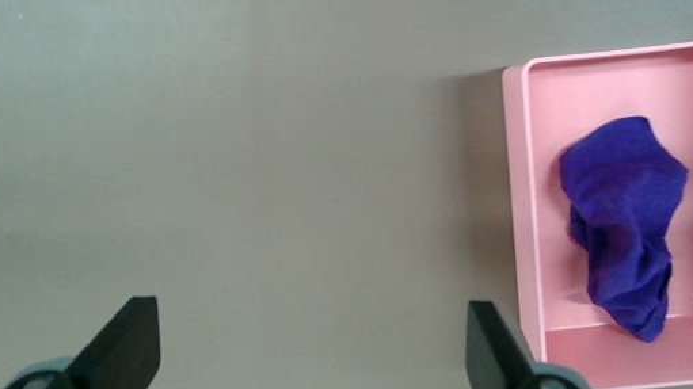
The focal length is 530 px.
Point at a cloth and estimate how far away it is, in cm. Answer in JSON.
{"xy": [623, 183], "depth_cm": 53.5}
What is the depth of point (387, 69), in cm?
55.4
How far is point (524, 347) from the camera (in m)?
0.58
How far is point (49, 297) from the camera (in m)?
0.58
